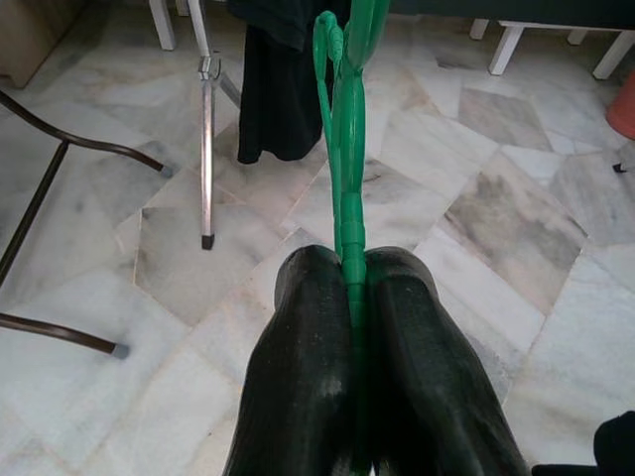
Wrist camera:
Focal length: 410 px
the spot at pixel (561, 194) depth from viewpoint (centimetres) = 110
the spot at pixel (18, 288) depth from viewpoint (centimetres) = 82
the spot at pixel (490, 230) depth from viewpoint (centimetres) = 101
